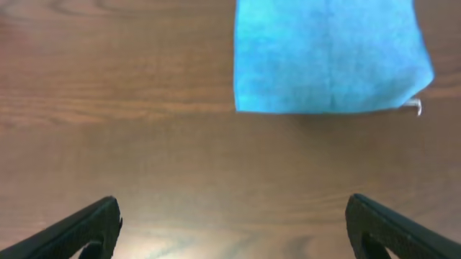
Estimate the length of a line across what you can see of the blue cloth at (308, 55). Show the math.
Actual size ≈ 30.2 cm
Endpoints: (234, 55), (429, 57)
Apparent size = √((429 - 234)² + (57 - 55)²) = 195 px
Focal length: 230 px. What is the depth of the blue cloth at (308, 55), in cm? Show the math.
Depth = focal length · actual size / apparent size = 230 · 30.2 / 195 = 35.6 cm
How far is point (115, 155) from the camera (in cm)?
35.5
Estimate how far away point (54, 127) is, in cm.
37.6
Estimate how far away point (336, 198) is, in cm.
31.3
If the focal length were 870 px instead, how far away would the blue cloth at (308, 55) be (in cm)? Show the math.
Depth = focal length · actual size / apparent size = 870 · 30.2 / 195 = 134.7 cm
